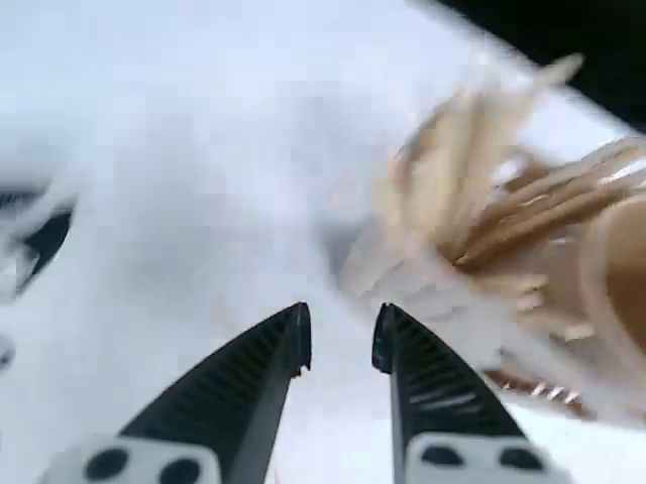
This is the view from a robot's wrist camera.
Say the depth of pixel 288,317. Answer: Depth: 12.9 centimeters.
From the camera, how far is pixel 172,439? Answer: Around 8.2 centimeters.
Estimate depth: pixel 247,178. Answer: Close to 33.6 centimeters.
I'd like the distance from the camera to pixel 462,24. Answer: Estimated at 41.9 centimeters.
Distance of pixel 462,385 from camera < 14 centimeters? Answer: Yes
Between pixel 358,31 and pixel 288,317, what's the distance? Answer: I get 34.3 centimeters.
